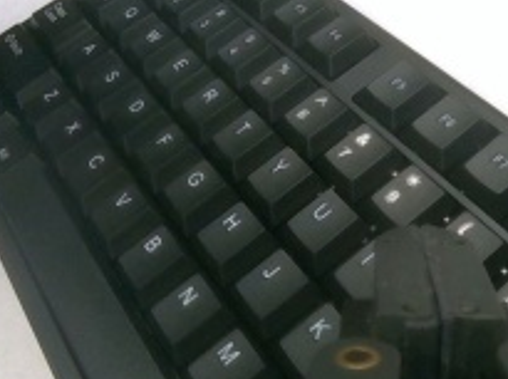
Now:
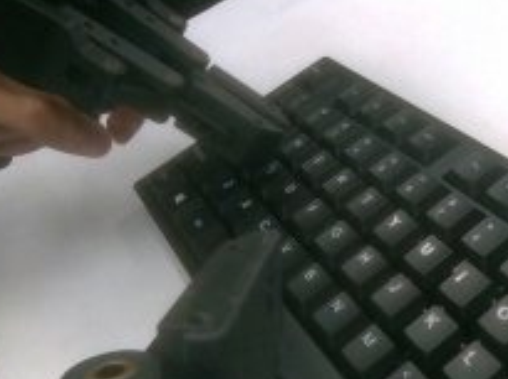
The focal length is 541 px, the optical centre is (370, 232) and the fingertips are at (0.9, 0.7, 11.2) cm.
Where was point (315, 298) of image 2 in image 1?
[158, 281]
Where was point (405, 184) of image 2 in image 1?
[297, 107]
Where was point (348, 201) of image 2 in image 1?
[216, 130]
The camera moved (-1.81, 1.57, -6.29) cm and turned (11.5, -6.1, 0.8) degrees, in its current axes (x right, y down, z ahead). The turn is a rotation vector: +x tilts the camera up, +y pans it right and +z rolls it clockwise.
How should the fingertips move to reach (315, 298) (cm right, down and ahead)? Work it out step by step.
In image 1: (158, 281)
Lens distortion: small
With the camera's turn undone = (158, 281) rotated by (-11.5, 6.1, -0.8) degrees = (217, 393)
Parallax in x = 217 - 315 = -98 px
Pixels from centre = 217 - 370 = -153 px
Depth = (focal length * move right - pixels from centre * move ahead) / parallax = (541 * (-1.81) - (-153) * (-6.29)) / (-98) = (-979.21 - 962.37) / (-98) = -1941.58 / (-98) = 19.8 cm
Right of the camera = (x - centre x) * depth / focal length = (315 - 370) * 19.8 / 541 = -2.0 cm
Down from the camera = (y - centre y) * depth / focal length = (298 - 232) * 19.8 / 541 = 2.4 cm
From the fingertips = (right, down, depth) - fingertips = (-2.0, 2.4, 19.8) - (0.9, 0.7, 11.2) = (-2.9, 1.7, 8.6) cm
Would the fingertips close on that exact spot? no
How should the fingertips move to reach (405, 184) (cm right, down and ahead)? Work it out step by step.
In image 1: (297, 107)
Lens distortion: small
With the camera's turn undone = (297, 107) rotated by (-11.5, 6.1, -0.8) degrees = (355, 219)
Parallax in x = 355 - 405 = -50 px
Pixels from centre = 355 - 370 = -15 px
Depth = (focal length * move right - pixels from centre * move ahead) / parallax = (541 * (-1.81) - (-15) * (-6.29)) / (-50) = (-979.21 - 94.35) / (-50) = -1073.56 / (-50) = 21.5 cm
Right of the camera = (x - centre x) * depth / focal length = (405 - 370) * 21.5 / 541 = 1.4 cm
Down from the camera = (y - centre y) * depth / focal length = (184 - 232) * 21.5 / 541 = -1.9 cm
From the fingertips = (right, down, depth) - fingertips = (1.4, -1.9, 21.5) - (0.9, 0.7, 11.2) = (0.5, -2.6, 10.3) cm
Would the fingertips close on that exact spot? no
